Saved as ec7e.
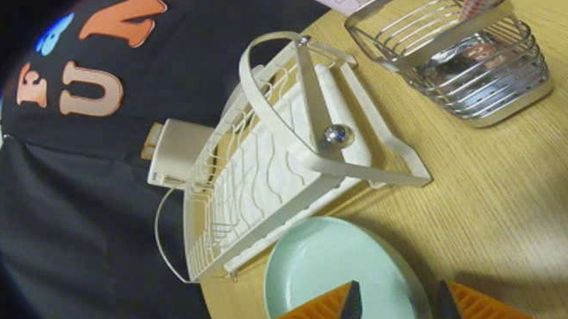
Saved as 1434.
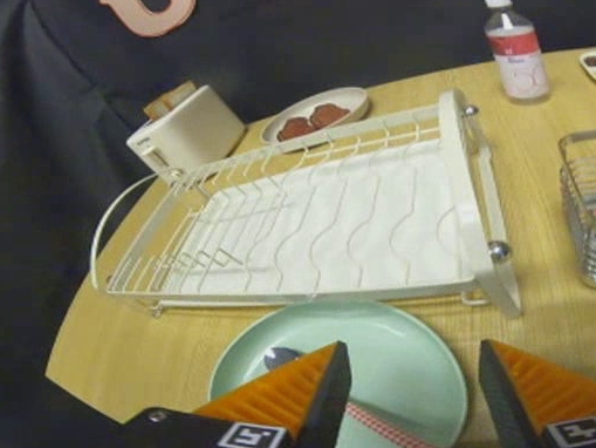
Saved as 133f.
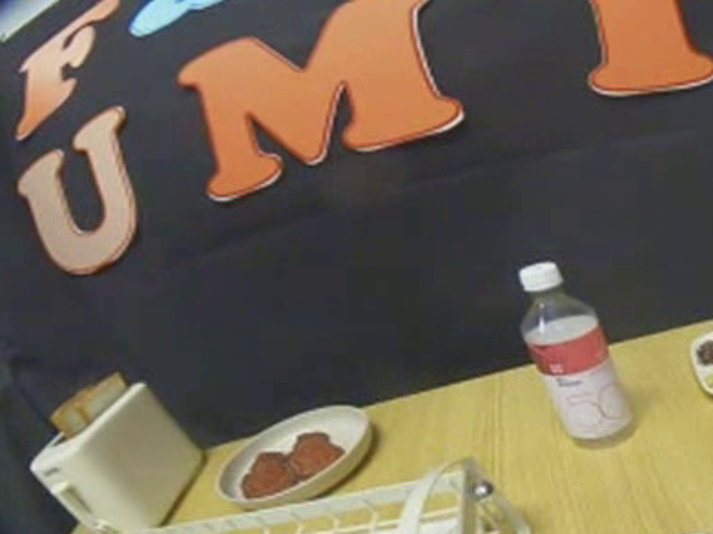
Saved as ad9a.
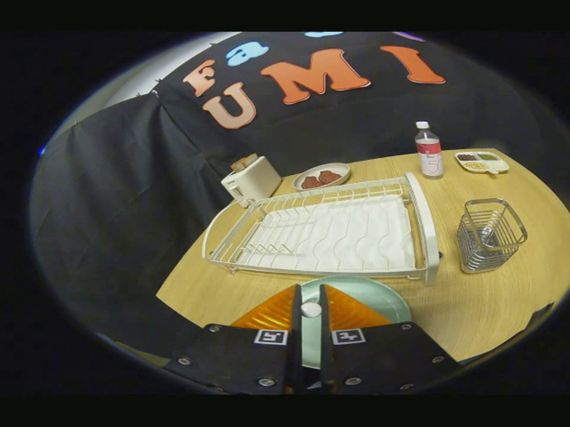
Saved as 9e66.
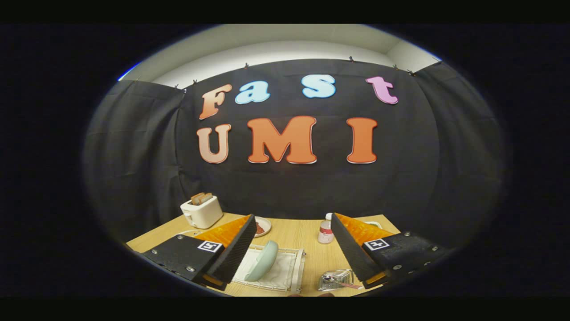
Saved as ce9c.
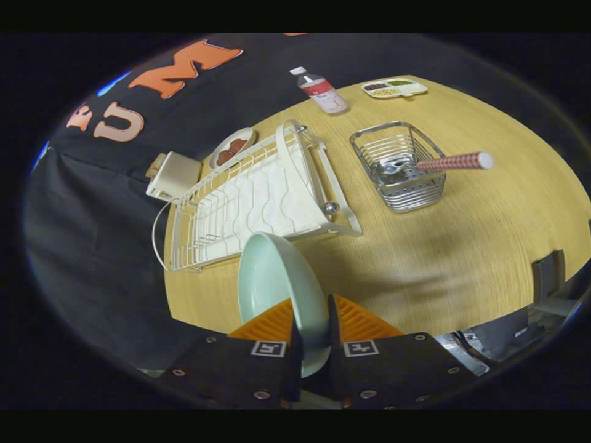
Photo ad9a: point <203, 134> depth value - 90 cm
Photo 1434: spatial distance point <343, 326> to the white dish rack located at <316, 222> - 17 cm
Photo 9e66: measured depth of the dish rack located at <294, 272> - 34 cm
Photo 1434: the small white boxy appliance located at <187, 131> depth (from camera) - 64 cm
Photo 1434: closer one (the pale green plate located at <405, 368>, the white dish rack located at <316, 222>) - the pale green plate
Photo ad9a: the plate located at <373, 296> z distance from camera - 22 cm
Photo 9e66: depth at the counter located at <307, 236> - 57 cm
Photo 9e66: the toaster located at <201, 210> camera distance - 53 cm
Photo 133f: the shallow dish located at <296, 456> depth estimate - 64 cm
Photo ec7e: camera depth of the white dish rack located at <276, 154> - 39 cm
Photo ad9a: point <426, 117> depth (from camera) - 44 cm
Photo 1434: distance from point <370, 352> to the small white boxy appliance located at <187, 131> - 53 cm
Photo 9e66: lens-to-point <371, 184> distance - 63 cm
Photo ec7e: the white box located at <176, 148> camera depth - 68 cm
